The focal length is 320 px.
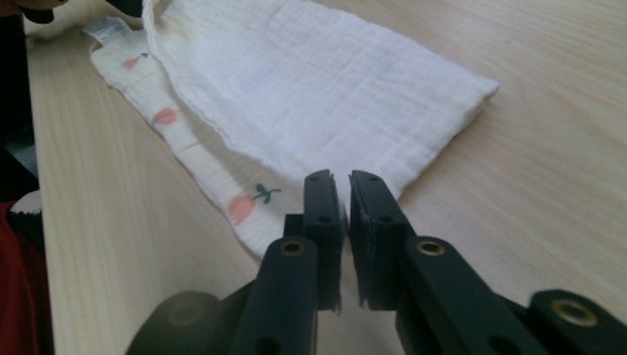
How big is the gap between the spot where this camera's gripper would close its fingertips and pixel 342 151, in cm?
5.3

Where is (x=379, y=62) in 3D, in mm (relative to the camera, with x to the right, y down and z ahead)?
(38, -66, 183)

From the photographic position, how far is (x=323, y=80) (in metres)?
0.190

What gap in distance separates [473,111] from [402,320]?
11.7 cm

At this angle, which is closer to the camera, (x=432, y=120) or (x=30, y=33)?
(x=432, y=120)

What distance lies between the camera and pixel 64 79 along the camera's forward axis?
282 millimetres

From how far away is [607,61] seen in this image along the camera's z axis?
161 millimetres

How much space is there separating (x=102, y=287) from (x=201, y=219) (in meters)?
0.057

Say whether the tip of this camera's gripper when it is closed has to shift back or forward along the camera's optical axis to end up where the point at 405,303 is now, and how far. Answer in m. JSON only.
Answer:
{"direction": "back", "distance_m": 0.043}

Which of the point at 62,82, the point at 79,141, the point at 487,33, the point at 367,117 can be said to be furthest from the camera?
the point at 62,82

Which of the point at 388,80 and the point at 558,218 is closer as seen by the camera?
the point at 558,218

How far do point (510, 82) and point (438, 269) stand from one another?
15.0 centimetres

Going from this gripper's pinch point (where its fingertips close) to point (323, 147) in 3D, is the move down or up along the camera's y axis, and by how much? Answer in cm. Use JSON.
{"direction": "up", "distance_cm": 2.4}

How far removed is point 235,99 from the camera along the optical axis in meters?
0.202

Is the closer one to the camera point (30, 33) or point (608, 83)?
point (608, 83)

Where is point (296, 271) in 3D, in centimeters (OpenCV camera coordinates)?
(-0.3, 1.8, 6.2)

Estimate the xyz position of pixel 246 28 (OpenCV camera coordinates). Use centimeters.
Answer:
(-4.8, -10.9, 23.2)

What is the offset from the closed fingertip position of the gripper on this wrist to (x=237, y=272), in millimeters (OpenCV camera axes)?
(-42, 34, 30)

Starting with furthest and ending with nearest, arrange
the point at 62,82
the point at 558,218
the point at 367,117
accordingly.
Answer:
the point at 62,82 → the point at 367,117 → the point at 558,218

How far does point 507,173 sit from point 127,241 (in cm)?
18.8

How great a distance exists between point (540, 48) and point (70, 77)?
14.09 inches

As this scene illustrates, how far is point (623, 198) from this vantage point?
0.125 meters

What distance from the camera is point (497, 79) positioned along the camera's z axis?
0.171 meters

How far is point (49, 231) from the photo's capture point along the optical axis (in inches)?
7.21

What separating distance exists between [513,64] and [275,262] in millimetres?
179

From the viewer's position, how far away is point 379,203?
8.4cm

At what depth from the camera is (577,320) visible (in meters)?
0.051
